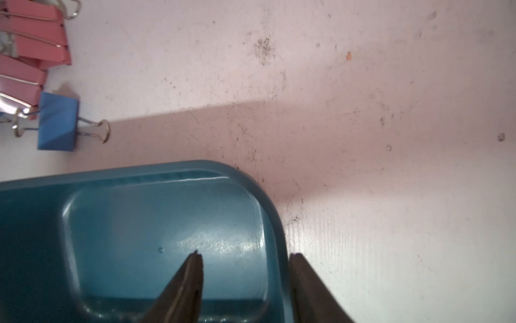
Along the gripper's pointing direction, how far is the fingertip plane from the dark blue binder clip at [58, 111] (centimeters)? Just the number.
11.7
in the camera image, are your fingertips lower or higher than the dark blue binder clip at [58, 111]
lower
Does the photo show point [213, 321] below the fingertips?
yes
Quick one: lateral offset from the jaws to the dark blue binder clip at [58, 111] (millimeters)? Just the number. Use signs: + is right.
-192
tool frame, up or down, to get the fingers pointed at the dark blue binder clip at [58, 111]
up
